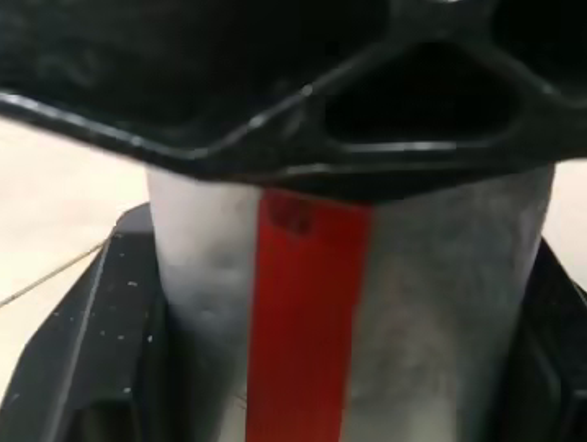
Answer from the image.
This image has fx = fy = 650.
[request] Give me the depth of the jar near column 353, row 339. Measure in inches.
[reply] From where the picture was taken, the jar near column 353, row 339 is about 2.4in away.
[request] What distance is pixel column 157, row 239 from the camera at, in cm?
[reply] From the lens, pixel column 157, row 239 is about 6.6cm away.
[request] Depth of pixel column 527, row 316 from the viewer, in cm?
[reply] Pixel column 527, row 316 sits 6.8cm from the camera.
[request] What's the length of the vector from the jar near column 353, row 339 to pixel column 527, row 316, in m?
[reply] The jar near column 353, row 339 and pixel column 527, row 316 sit about 0.020m from each other.
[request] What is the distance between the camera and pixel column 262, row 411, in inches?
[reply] Along the camera's viewing axis, pixel column 262, row 411 is 2.6in out.
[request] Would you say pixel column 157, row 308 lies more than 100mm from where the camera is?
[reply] No
